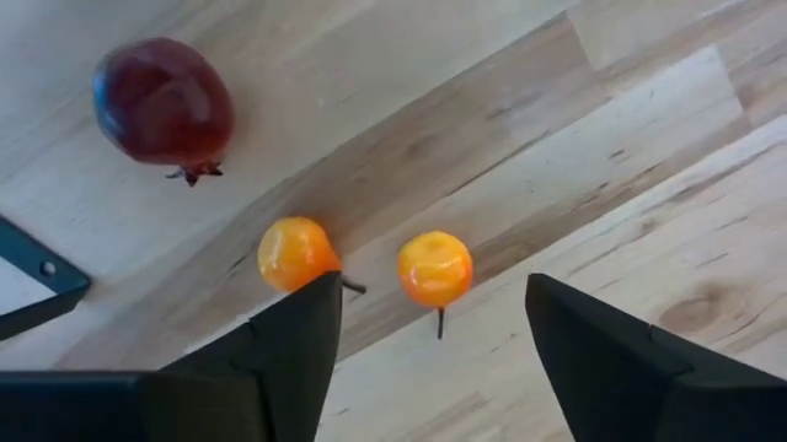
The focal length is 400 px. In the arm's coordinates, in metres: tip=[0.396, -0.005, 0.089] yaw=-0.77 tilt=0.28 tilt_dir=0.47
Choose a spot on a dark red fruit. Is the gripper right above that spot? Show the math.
Dark red fruit: at (162, 117)
Spot straight below the gripper: (409, 260)
Gap right in the picture ~ -0.090 m
Gap up in the picture ~ 0.055 m
Picture right, in the arm's axes = (cos(yaw), sin(yaw)) = (cos(-0.77), sin(-0.77)) = (0.718, -0.696)
Picture up, in the arm's axes = (-sin(yaw), cos(yaw)) = (0.696, 0.718)
Move = gap right * picture right + gap up * picture up = -0.090 * (0.718, -0.696) + 0.055 * (0.696, 0.718) = (-0.026, 0.102) m
New position = tip + move = (0.396, -0.005) + (-0.026, 0.102) = (0.370, 0.097) m
Length of the move = sqrt((-0.026)**2 + 0.102**2) = 0.105 m
Lined up (within 0.02 m)? 0.105 >= 0.02, so no
